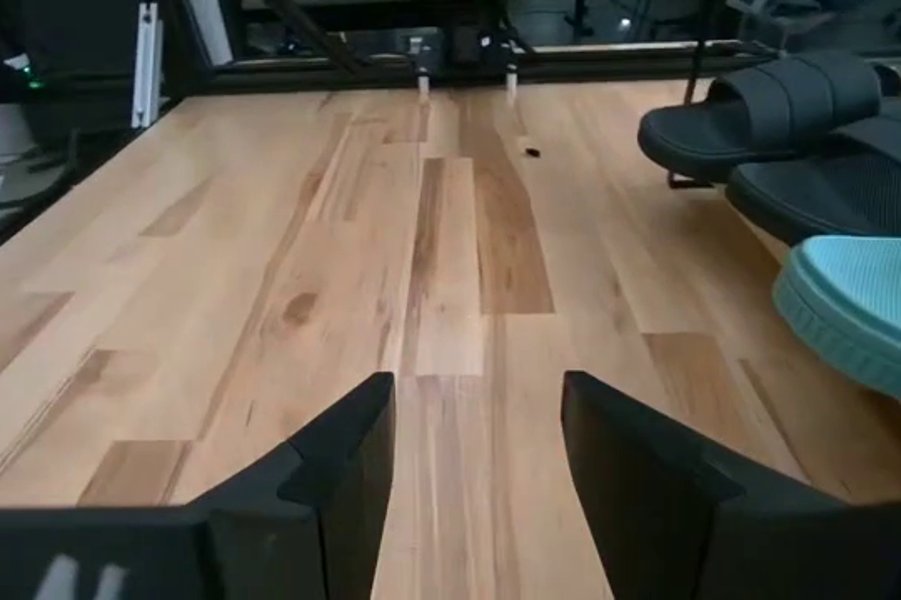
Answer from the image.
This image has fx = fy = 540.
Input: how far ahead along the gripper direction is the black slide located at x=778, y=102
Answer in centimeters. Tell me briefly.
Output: Roughly 24.3 cm ahead of the tips.
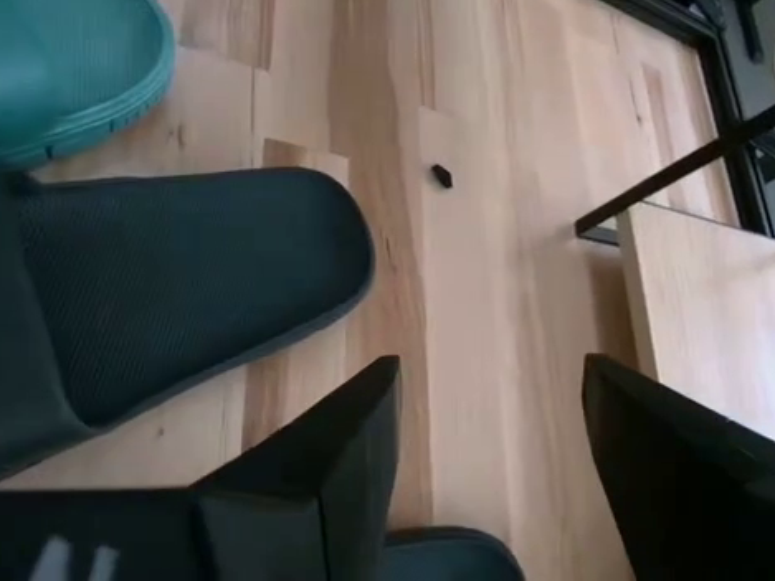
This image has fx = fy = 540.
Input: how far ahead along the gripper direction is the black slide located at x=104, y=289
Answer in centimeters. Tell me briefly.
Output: Roughly 7.5 cm ahead of the tips.
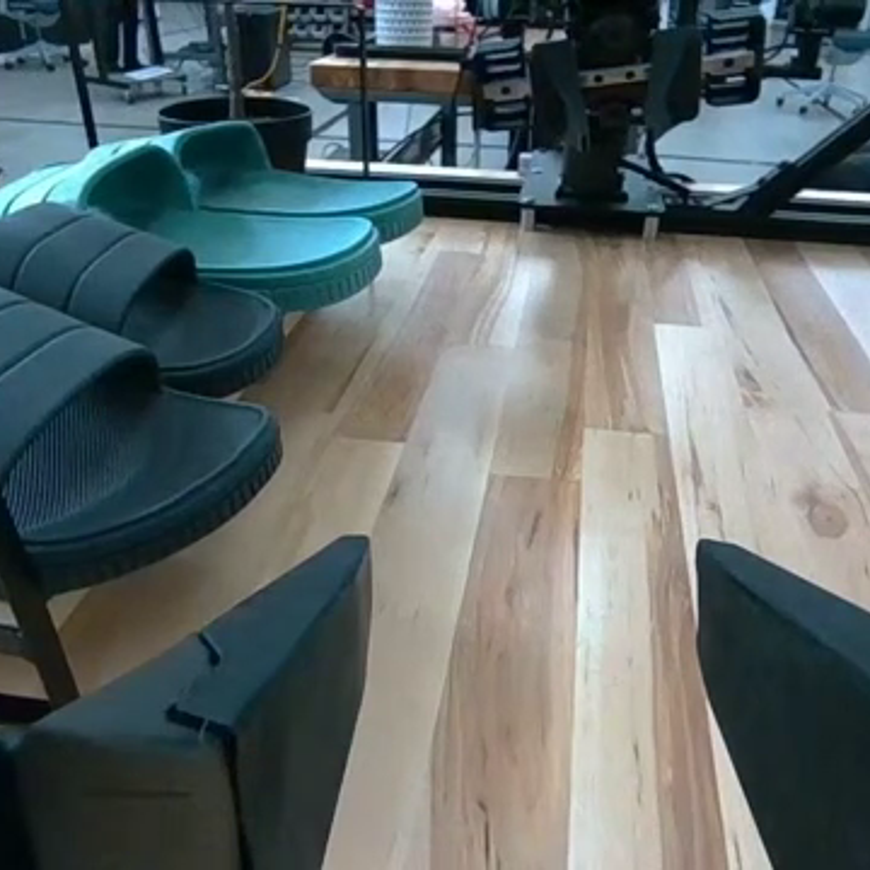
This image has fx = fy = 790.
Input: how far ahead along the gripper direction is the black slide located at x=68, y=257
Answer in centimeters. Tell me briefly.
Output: Roughly 23.8 cm ahead of the tips.
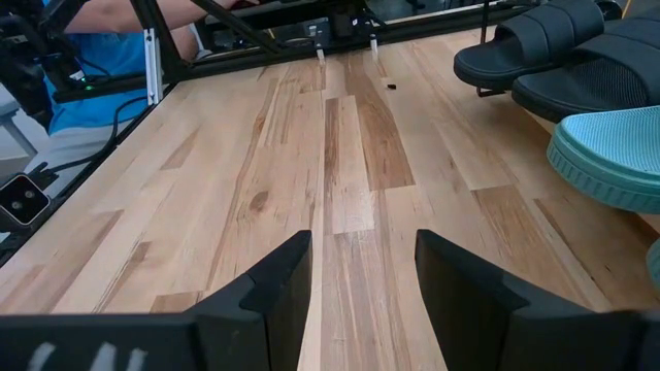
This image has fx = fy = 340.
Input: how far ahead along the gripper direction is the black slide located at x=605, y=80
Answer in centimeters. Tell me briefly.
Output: Roughly 17.6 cm ahead of the tips.
